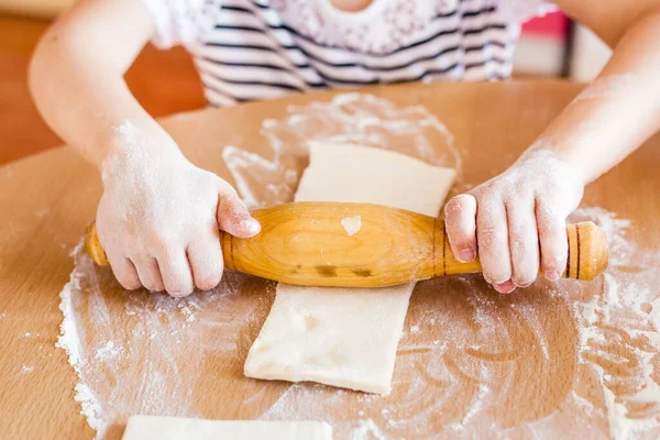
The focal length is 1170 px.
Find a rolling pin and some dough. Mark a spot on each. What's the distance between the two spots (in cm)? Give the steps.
Rolling pin: pixel (363, 246), depth ≈ 73.0 cm
Dough: pixel (345, 312), depth ≈ 73.2 cm
Gap in the image plane ≈ 4.3 cm
Depth gap = 73.2 - 73.0 = 0.2 cm
Straight-line distance = √(gap in the image plane² + depth gap²) = √(4.3² + 0.2²) = 4.3 cm
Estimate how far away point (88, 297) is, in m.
0.768
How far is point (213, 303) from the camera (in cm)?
75.6
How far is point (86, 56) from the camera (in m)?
0.863
